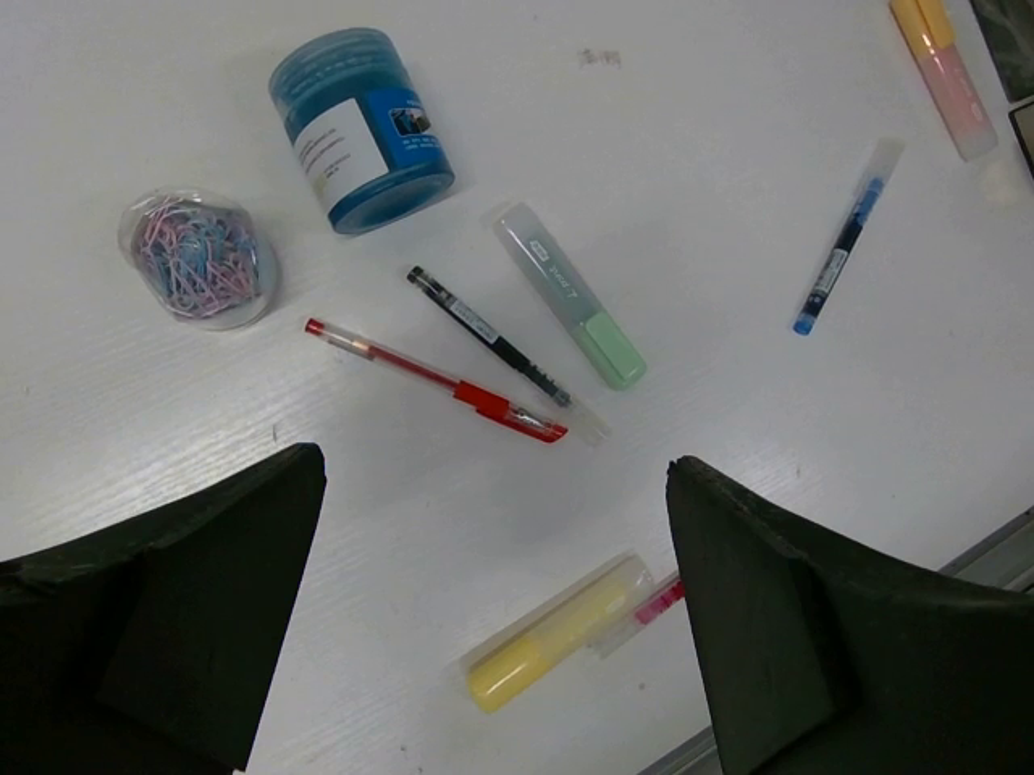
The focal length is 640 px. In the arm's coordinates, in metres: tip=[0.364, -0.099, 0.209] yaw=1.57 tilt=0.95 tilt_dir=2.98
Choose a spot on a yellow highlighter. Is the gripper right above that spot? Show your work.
Yellow highlighter: pixel (598, 606)
Going straight down, the gripper lands at: (426, 439)
Offset right in the picture ≈ 0.097 m
Offset up in the picture ≈ -0.094 m
Picture right, in the arm's axes = (cos(yaw), sin(yaw)) = (cos(1.57), sin(1.57)) = (0.001, 1.000)
Picture up, in the arm's axes = (-sin(yaw), cos(yaw)) = (-1.000, 0.001)
Move = offset right × picture right + offset up × picture up = 0.097 × (0.001, 1.000) + (-0.094) × (-1.000, 0.001) = (0.094, 0.097) m
Target = tip + move = (0.364, -0.099) + (0.094, 0.097) = (0.458, -0.002) m
Length of the move = √(0.094² + 0.097²) = 0.135 m
Lined up (within 0.02 m)? 0.135 ≥ 0.02, so no
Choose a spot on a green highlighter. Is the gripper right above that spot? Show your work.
Green highlighter: pixel (519, 226)
Going straight down, the gripper lands at: (426, 439)
Offset right in the picture ≈ 0.048 m
Offset up in the picture ≈ 0.116 m
Picture right, in the arm's axes = (cos(yaw), sin(yaw)) = (cos(1.57), sin(1.57)) = (0.001, 1.000)
Picture up, in the arm's axes = (-sin(yaw), cos(yaw)) = (-1.000, 0.001)
Move = offset right × picture right + offset up × picture up = 0.048 × (0.001, 1.000) + 0.116 × (-1.000, 0.001) = (-0.116, 0.048) m
Target = tip + move = (0.364, -0.099) + (-0.116, 0.048) = (0.248, -0.051) m
Length of the move = √((-0.116)² + 0.048²) = 0.126 m
Lined up (within 0.02 m)? 0.126 ≥ 0.02, so no
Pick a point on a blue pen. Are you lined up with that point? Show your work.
Blue pen: pixel (889, 149)
Going straight down, the gripper lands at: (426, 439)
Offset right in the picture ≈ 0.294 m
Offset up in the picture ≈ 0.187 m
Picture right, in the arm's axes = (cos(yaw), sin(yaw)) = (cos(1.57), sin(1.57)) = (0.001, 1.000)
Picture up, in the arm's axes = (-sin(yaw), cos(yaw)) = (-1.000, 0.001)
Move = offset right × picture right + offset up × picture up = 0.294 × (0.001, 1.000) + 0.187 × (-1.000, 0.001) = (-0.187, 0.294) m
Target = tip + move = (0.364, -0.099) + (-0.187, 0.294) = (0.177, 0.195) m
Length of the move = √((-0.187)² + 0.294²) = 0.348 m
Lined up (within 0.02 m)? 0.348 ≥ 0.02, so no
